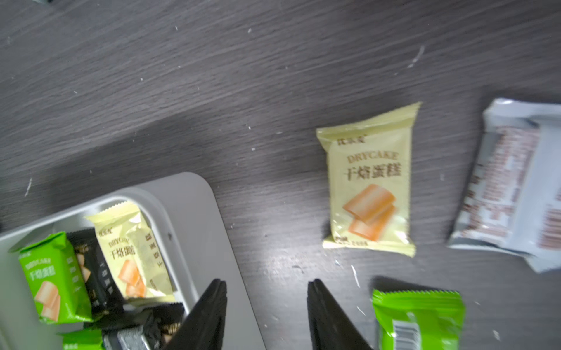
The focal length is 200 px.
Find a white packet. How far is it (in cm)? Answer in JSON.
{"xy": [505, 224], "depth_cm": 10.6}
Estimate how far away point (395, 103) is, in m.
0.119
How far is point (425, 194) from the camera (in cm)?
12.4
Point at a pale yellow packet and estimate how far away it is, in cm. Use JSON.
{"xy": [367, 147], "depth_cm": 11.4}
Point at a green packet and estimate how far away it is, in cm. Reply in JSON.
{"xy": [419, 317], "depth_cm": 12.8}
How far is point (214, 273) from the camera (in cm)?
12.9
